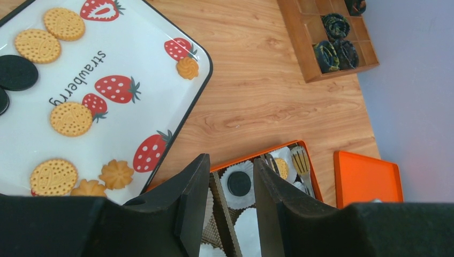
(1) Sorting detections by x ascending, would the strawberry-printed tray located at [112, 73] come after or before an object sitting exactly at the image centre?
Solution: Before.
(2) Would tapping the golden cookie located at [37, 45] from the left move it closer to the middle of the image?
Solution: Yes.
